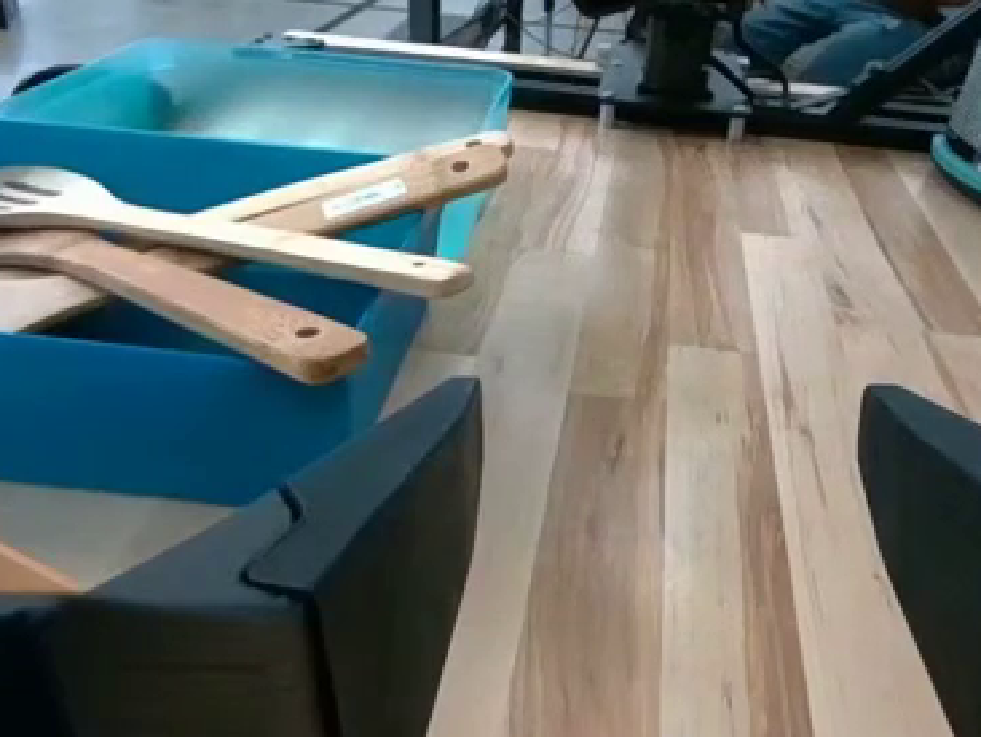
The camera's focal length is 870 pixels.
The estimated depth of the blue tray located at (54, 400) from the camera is 0.295 m.
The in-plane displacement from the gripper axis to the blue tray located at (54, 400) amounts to 0.197 m left and 0.082 m down.
